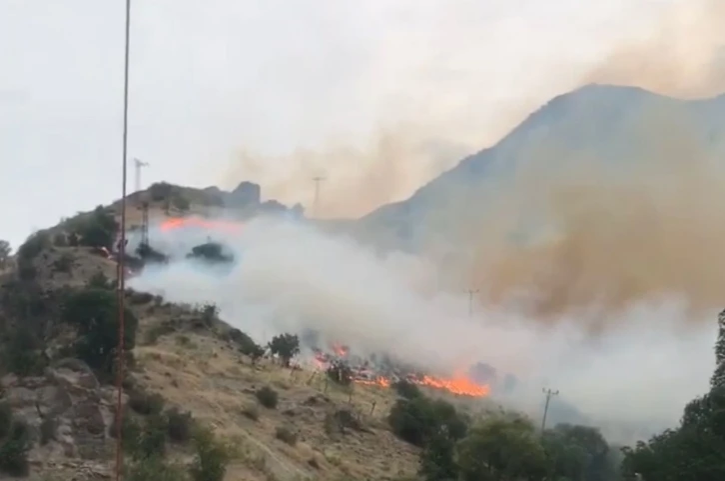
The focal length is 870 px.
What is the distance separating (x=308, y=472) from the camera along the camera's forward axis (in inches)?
2151

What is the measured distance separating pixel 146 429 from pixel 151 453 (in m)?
3.65

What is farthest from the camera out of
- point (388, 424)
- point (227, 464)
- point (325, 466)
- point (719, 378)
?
point (388, 424)

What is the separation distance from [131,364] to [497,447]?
27211mm

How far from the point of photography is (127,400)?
2133 inches

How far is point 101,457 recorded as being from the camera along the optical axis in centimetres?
4559

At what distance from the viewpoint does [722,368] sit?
39469mm

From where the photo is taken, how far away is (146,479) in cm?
3847

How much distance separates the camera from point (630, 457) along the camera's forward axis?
39188 millimetres

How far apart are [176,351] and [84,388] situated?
26.7m

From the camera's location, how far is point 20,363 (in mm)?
54562

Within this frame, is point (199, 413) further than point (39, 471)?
Yes

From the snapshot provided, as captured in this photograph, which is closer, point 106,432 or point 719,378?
point 719,378

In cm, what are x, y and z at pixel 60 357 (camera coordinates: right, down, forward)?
(-2037, 788, 5888)

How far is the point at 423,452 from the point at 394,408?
14384 mm

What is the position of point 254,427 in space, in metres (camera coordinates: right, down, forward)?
(-7.49, 12.91, 60.38)

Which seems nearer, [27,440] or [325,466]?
[27,440]

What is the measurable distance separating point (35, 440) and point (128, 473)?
742 centimetres

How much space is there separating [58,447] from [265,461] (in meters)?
12.6

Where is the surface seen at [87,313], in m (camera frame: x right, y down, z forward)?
(-19.64, 5.20, 62.34)

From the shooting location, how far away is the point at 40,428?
4534cm

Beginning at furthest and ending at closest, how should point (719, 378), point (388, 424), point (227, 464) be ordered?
point (388, 424) > point (227, 464) > point (719, 378)

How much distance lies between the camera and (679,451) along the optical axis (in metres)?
36.3
